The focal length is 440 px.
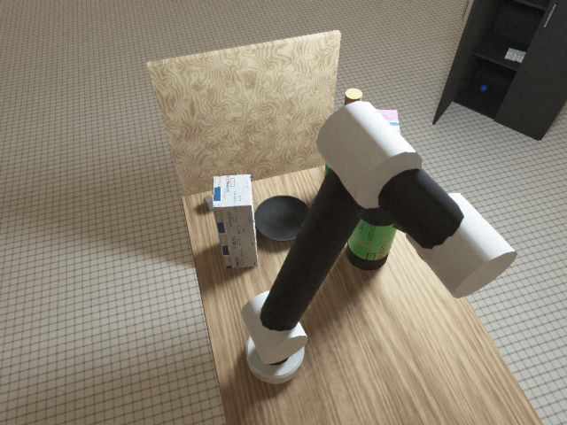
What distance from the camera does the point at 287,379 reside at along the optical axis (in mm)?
768

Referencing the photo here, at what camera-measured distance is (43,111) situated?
258.2 centimetres

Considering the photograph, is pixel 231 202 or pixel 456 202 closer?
pixel 456 202

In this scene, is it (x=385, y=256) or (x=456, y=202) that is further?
(x=385, y=256)

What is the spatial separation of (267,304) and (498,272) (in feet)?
1.042

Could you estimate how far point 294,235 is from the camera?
0.961 m

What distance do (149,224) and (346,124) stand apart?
176.5cm

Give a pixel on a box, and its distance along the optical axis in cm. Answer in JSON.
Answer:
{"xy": [235, 220], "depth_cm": 79.1}

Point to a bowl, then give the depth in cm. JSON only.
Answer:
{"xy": [280, 217], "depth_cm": 99.5}

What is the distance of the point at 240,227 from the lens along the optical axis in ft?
2.654

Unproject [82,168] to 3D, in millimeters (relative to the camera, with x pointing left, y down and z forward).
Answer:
(1040, -227, 2296)

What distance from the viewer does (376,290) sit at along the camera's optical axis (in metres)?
0.886

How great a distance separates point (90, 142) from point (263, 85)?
59.70 inches

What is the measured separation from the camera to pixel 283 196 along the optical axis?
3.281ft

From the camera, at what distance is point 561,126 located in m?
2.474

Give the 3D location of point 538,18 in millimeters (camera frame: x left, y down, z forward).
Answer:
(-1305, -997, 2270)

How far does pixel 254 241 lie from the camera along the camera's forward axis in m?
0.849

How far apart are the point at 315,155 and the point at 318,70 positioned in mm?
348

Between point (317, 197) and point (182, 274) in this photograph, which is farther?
point (182, 274)
